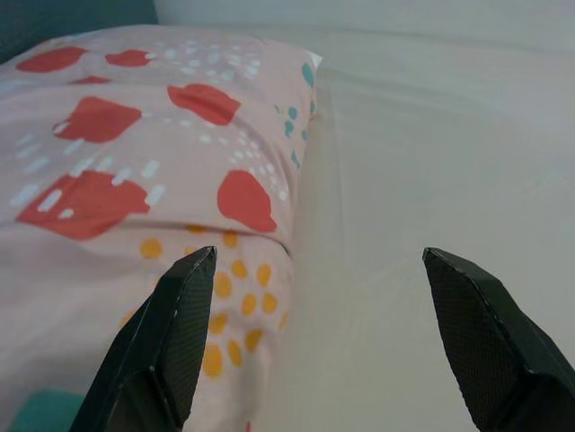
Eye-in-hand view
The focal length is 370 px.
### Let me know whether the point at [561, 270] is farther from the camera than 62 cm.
no

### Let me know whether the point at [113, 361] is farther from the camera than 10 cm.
no

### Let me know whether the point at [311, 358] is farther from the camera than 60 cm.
no

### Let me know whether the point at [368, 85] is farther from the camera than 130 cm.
no

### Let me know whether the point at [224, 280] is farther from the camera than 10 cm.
yes

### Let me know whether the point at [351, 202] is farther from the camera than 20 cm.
yes

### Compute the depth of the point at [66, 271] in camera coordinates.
17.4 cm

